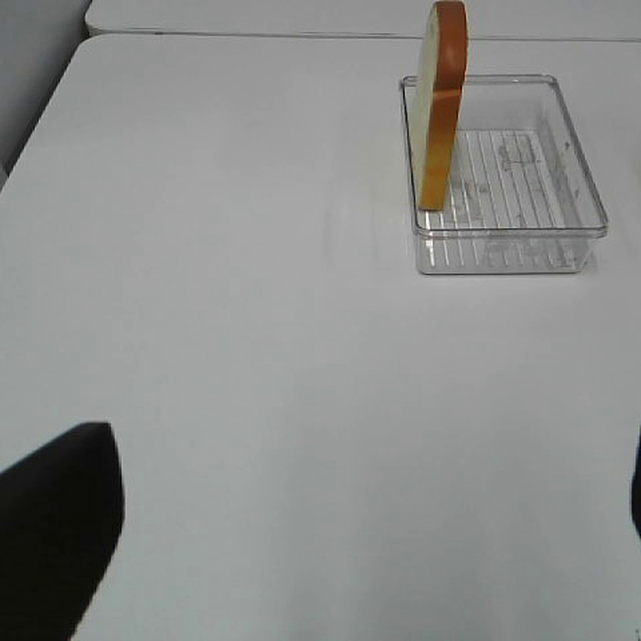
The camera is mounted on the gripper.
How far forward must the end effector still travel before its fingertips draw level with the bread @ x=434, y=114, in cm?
37.1 cm forward.
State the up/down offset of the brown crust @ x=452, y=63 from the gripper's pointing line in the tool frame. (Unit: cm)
Should be 5.8 cm up.
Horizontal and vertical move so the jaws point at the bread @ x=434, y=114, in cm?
Adjust 4.6 cm to the right and 2.5 cm up.
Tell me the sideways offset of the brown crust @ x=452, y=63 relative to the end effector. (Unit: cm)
Estimate: 5.5 cm to the right.
